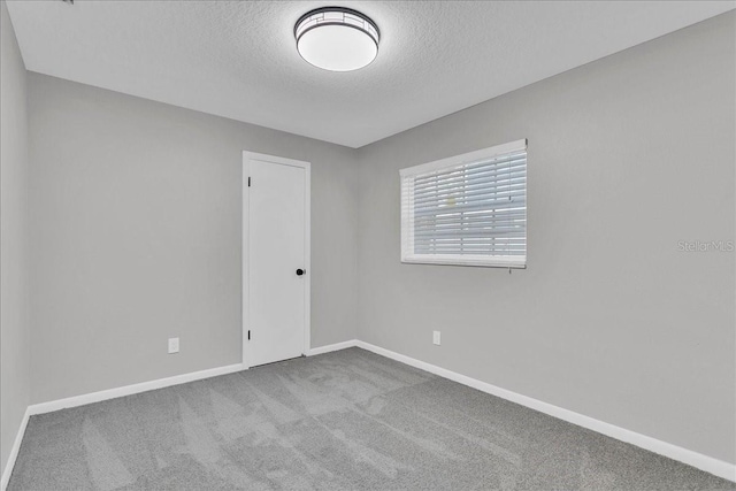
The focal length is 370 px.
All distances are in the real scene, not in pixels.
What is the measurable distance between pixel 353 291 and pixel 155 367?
2173 millimetres

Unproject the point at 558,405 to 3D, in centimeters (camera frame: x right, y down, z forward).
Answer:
(134, 112, 260)

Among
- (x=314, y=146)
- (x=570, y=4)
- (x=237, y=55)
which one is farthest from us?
(x=314, y=146)

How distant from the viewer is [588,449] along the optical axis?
2.18 metres

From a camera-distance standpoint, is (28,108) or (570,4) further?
(28,108)

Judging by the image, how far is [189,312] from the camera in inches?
129

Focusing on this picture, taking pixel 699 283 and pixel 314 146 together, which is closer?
pixel 699 283

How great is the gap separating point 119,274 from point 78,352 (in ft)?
2.05

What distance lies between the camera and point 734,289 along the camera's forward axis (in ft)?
6.25

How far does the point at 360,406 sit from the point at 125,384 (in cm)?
189

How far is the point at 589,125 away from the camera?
2.45m

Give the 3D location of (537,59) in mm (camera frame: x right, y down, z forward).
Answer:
(1106, -1214, 2404)

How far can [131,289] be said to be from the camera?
2.99 meters

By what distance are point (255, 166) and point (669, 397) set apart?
366cm

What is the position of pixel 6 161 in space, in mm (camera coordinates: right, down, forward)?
(-1900, -441, 1938)

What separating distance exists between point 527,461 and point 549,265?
50.9 inches

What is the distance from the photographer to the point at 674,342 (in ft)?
6.86

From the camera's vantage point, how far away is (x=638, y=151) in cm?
223

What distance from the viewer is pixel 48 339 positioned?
266cm

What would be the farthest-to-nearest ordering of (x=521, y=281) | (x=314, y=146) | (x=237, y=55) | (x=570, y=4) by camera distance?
(x=314, y=146), (x=521, y=281), (x=237, y=55), (x=570, y=4)

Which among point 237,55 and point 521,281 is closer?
point 237,55

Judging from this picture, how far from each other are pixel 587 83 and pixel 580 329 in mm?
1647

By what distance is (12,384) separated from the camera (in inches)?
81.7
